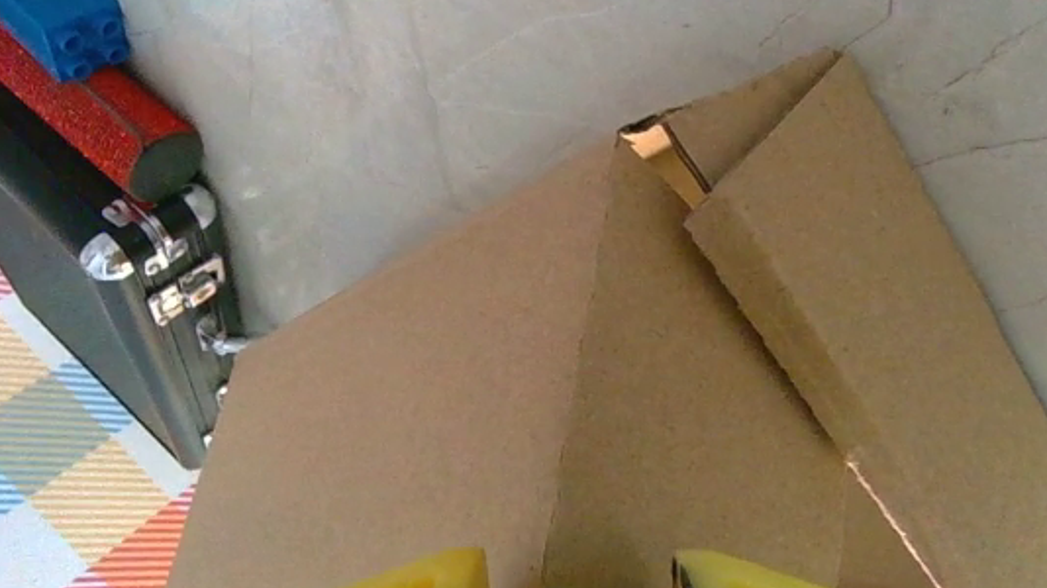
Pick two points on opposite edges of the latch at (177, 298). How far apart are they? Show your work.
Real size ~ 4.1 cm
Endpoints: (151, 315), (224, 269)
Size in pixels = sqrt((224 - 151)**2 + (315 - 269)**2) = 86 px
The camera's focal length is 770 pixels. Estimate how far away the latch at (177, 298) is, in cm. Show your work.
Distance = focal length * real size / size in pixels = 770 * 4.1 / 86 = 36.7 cm
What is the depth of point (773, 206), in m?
0.117
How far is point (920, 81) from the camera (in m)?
0.128
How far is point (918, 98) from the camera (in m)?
0.130
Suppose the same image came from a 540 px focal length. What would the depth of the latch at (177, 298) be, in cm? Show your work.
Distance = focal length * real size / size in pixels = 540 * 4.1 / 86 = 25.7 cm
